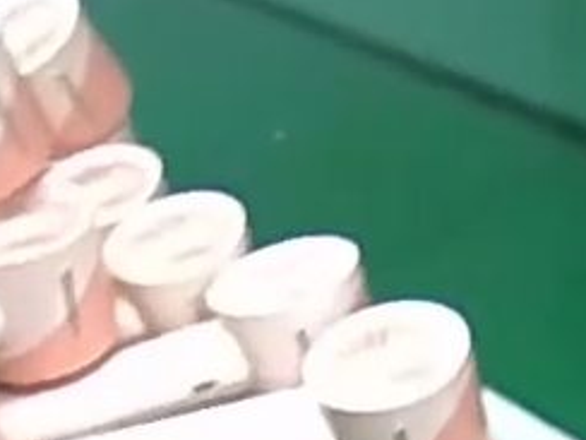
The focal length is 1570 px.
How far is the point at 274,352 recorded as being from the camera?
63.1 centimetres

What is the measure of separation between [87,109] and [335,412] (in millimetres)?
239

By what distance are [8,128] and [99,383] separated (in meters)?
0.113

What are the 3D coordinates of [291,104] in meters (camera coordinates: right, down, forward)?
(-0.001, -0.065, 0.888)

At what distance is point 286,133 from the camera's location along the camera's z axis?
0.884m

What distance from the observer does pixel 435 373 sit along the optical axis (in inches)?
23.09

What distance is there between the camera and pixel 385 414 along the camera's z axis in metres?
0.581

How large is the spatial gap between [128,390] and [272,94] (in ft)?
0.931

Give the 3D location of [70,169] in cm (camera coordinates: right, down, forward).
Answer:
(-10.4, -2.4, 74.0)

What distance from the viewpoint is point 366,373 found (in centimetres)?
59.6

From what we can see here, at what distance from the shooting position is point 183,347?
0.663 m

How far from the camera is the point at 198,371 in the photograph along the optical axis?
25.72 inches

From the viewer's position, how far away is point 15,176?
64.6 centimetres

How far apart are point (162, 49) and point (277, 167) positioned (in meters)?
0.102

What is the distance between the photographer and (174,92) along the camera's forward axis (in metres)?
0.901

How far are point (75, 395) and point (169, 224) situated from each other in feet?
0.303

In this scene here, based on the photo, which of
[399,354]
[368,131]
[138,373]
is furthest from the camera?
[368,131]

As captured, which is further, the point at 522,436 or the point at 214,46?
the point at 214,46

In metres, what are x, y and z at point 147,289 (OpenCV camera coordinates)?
(-0.065, 0.031, 0.698)

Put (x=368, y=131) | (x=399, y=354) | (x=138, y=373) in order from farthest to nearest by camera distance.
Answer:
(x=368, y=131), (x=138, y=373), (x=399, y=354)

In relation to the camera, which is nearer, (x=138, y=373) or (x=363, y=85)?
(x=138, y=373)

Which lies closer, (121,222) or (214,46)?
(121,222)

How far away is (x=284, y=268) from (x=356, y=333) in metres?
0.052
